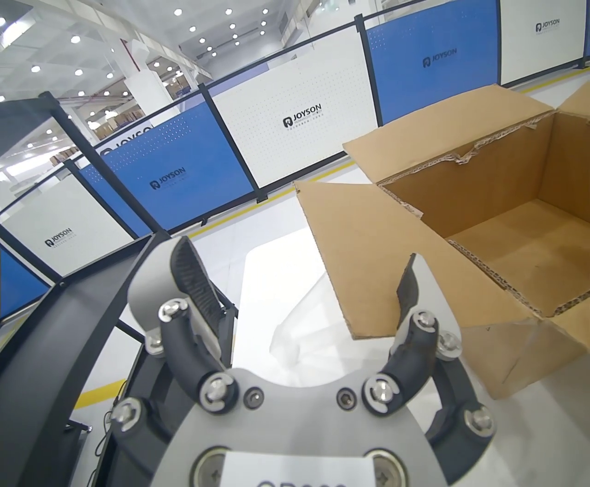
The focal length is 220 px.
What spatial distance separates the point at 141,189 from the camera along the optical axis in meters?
2.191

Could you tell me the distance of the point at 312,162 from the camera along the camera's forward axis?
2398mm

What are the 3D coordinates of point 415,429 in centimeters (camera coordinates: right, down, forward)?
(3.0, 5.0, 5.6)

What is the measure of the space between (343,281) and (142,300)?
0.107m

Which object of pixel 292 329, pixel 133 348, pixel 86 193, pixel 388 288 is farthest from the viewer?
pixel 86 193

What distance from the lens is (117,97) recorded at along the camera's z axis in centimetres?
298.7

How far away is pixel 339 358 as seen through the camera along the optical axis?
30.7cm

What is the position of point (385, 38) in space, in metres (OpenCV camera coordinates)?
(0.756, -1.870, 1.881)

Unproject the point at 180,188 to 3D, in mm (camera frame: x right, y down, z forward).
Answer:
(-1266, -578, 2270)

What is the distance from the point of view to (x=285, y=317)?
1.297 feet

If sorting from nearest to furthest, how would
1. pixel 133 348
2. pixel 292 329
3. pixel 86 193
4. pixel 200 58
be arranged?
1. pixel 292 329
2. pixel 133 348
3. pixel 86 193
4. pixel 200 58

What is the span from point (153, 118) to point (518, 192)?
100.97 inches

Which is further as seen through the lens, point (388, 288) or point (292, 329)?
point (292, 329)

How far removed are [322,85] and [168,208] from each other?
200.4 cm

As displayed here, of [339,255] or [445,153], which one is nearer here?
[339,255]

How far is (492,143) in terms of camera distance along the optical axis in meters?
0.301

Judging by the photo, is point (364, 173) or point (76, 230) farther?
point (76, 230)

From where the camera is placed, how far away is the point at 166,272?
0.289 ft

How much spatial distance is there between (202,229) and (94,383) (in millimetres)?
1616

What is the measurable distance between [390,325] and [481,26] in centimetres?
334.7

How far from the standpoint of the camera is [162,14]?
3589 millimetres

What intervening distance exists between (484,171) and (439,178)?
0.259ft

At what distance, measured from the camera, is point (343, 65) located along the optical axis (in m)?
1.953
